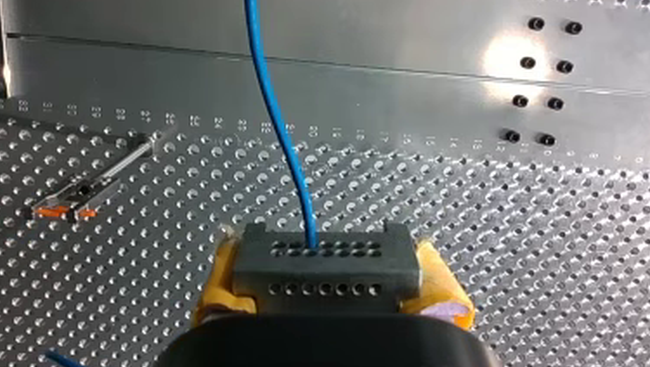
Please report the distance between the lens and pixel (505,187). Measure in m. 0.459 m
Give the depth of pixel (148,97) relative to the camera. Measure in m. 0.429 m
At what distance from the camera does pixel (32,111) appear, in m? 0.430 m
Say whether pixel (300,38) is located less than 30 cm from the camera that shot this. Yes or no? no
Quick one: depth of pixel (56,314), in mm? 487 mm
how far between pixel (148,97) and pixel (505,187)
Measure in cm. 31.3 cm
